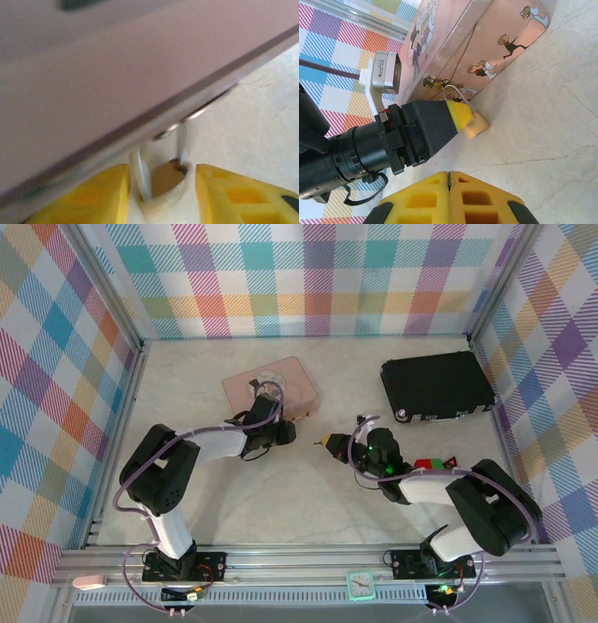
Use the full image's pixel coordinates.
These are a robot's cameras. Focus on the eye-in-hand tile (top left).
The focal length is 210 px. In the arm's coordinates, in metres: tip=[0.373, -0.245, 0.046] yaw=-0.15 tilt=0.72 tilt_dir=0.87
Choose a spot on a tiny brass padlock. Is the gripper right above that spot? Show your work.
Tiny brass padlock: at (165, 180)
Going straight down, the gripper lands at: (145, 167)
Offset right in the picture ≈ 0.010 m
Offset up in the picture ≈ -0.007 m
Picture right, in the arm's axes = (cos(yaw), sin(yaw)) = (cos(-0.15), sin(-0.15)) = (0.989, -0.149)
Picture up, in the arm's axes = (-sin(yaw), cos(yaw)) = (0.149, 0.989)
Move = offset right * picture right + offset up * picture up = 0.010 * (0.989, -0.149) + (-0.007) * (0.149, 0.989) = (0.009, -0.008) m
New position = tip + move = (0.373, -0.245) + (0.009, -0.008) = (0.382, -0.253) m
Distance to move = sqrt(0.009^2 + (-0.008)^2) = 0.012 m
Lined up (within 0.02 m)? 0.012 < 0.02, so yes
